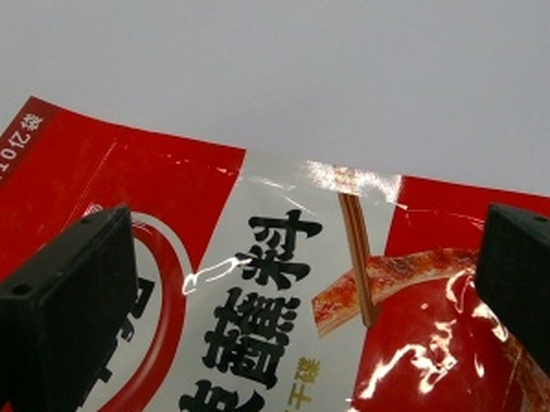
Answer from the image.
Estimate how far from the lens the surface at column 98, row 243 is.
7.5 cm.
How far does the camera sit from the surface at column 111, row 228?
8.0 cm.
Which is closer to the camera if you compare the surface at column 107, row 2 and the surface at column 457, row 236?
The surface at column 457, row 236.
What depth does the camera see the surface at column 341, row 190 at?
13.7 cm.
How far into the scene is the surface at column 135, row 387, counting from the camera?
11.8 cm.
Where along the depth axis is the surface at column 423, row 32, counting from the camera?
18.3 cm.
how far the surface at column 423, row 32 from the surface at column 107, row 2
17.7 cm.
